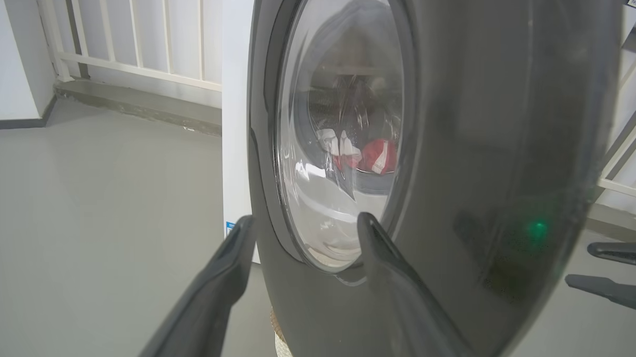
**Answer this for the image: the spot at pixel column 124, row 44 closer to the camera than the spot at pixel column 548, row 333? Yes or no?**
no

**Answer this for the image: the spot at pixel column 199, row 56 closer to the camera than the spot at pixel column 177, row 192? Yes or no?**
no

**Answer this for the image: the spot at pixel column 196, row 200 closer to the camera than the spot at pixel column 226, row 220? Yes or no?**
no

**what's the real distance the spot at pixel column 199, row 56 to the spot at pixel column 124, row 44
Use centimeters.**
41.1 centimeters

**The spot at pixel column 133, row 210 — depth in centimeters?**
75.0 centimeters

